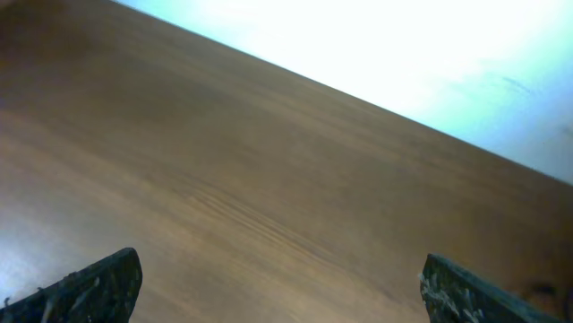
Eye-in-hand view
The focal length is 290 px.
**Which is farther from the spot the photo was taken from, point (265, 266) or point (101, 28)?**
point (101, 28)

**What's the depth to point (47, 252)?**
52.0 centimetres

**Camera distance of point (437, 100)?**
65.4 centimetres

**What depth would a depth sensor at the camera report for point (555, 187)?**
67.3 centimetres

**i need the depth for point (394, 179)**
64.8 centimetres

**depth from camera for point (381, 123)**
72.1 centimetres

**Give me the direct distance from point (381, 123) to point (555, 187).**
42.4 centimetres

